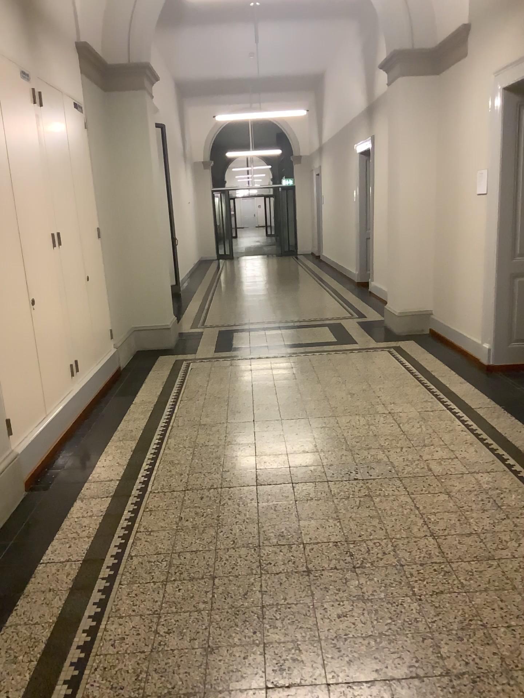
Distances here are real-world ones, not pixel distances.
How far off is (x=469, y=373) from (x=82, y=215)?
3.57m

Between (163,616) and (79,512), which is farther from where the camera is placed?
(79,512)

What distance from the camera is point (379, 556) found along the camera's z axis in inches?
98.8

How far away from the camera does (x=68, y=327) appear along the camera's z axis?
4.41 meters

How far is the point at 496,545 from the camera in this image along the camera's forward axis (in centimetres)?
254

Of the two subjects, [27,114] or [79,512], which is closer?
[79,512]

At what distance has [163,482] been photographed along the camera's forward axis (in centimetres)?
331

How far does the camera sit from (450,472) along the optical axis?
324 centimetres

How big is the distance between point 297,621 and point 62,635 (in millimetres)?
874

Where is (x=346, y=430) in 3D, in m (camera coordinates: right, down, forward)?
(0.58, 0.60, 3.91)

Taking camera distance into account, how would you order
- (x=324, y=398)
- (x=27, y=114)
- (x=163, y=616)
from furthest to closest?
(x=324, y=398)
(x=27, y=114)
(x=163, y=616)

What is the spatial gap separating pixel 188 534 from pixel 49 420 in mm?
1449

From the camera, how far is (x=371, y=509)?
289cm

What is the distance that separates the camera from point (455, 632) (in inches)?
81.0

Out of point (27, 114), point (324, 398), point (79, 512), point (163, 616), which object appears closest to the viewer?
point (163, 616)

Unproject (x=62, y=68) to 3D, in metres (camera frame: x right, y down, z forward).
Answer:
(-1.59, -2.19, 4.65)

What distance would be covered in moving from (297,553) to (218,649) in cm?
63

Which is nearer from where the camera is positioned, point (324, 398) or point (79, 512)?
point (79, 512)

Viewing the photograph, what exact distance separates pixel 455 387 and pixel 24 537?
330 centimetres

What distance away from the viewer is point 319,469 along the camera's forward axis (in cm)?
338

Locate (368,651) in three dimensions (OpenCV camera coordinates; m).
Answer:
(0.37, 1.07, 2.00)

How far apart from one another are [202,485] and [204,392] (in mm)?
1553

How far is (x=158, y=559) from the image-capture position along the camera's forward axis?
2.60 m
